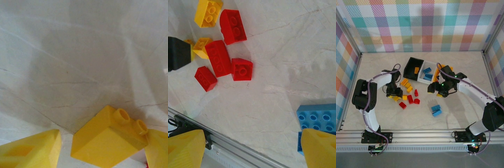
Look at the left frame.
**Question:** In the left-right direction, how far is the yellow brick @ (108, 140) from the fingers? (Unit: centimetres)
**Answer:** right 0.3 centimetres

